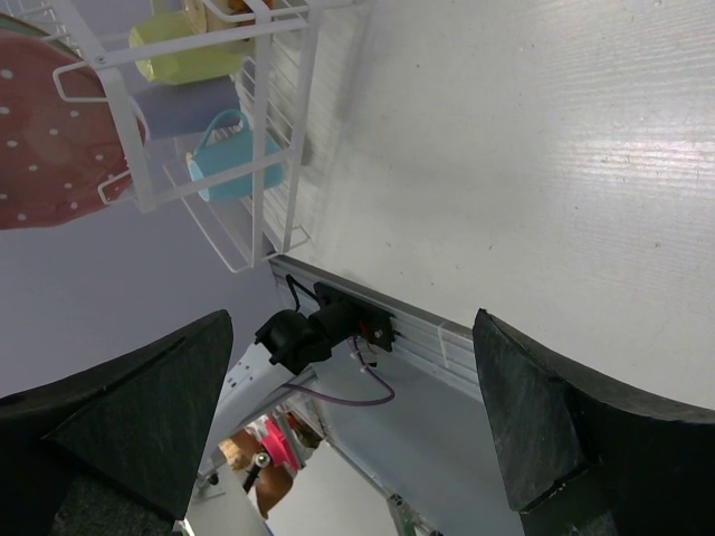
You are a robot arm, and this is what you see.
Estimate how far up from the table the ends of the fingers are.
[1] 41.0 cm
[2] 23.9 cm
[2] 23.9 cm
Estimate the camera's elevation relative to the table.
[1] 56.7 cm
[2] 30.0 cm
[2] 30.0 cm
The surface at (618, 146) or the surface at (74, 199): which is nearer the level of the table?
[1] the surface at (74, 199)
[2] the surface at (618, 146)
[2] the surface at (618, 146)
